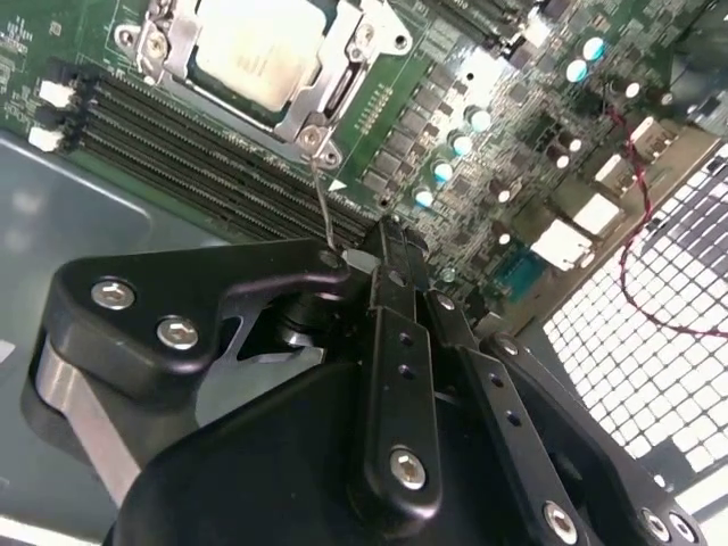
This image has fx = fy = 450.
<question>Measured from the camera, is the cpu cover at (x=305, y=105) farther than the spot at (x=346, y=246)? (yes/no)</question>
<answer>no</answer>
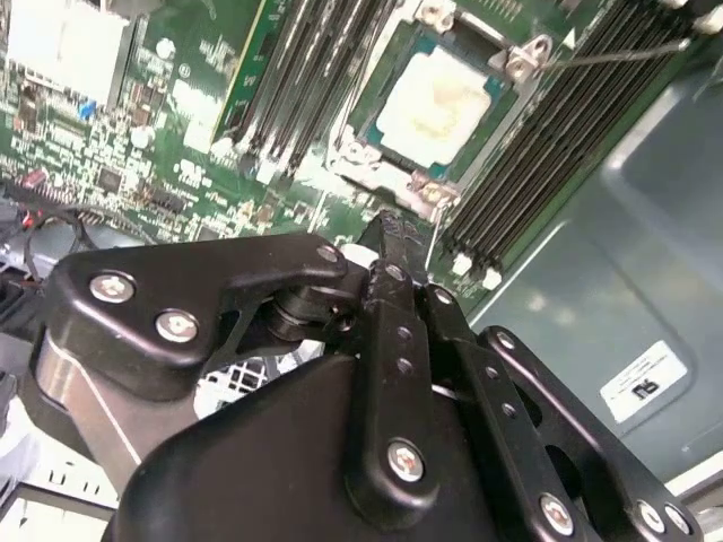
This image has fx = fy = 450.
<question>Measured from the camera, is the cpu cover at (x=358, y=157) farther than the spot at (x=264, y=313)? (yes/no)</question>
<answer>yes</answer>
